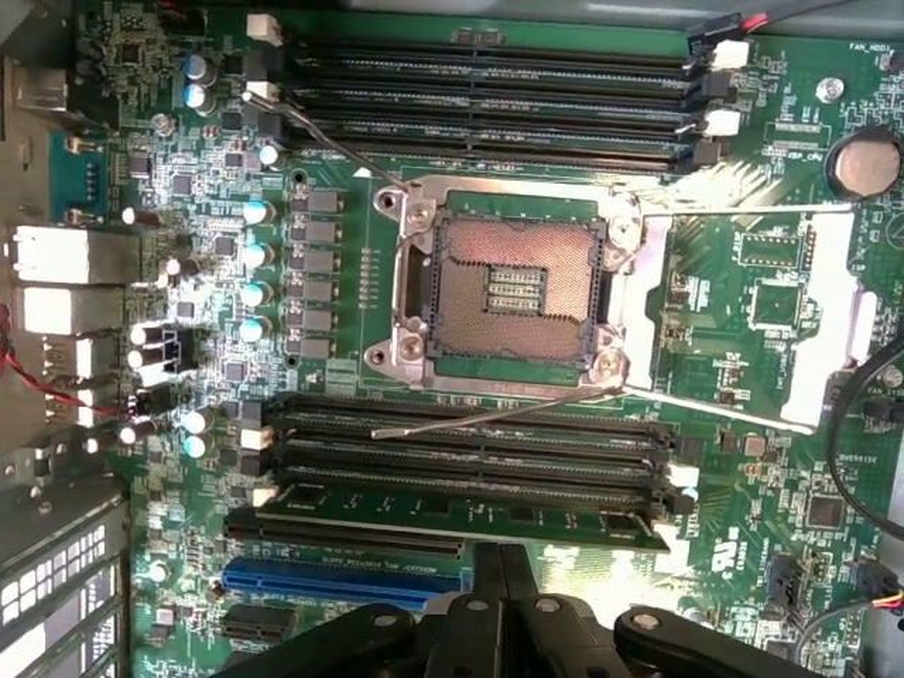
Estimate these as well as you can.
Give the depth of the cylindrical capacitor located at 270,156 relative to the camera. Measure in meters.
About 0.190 m.
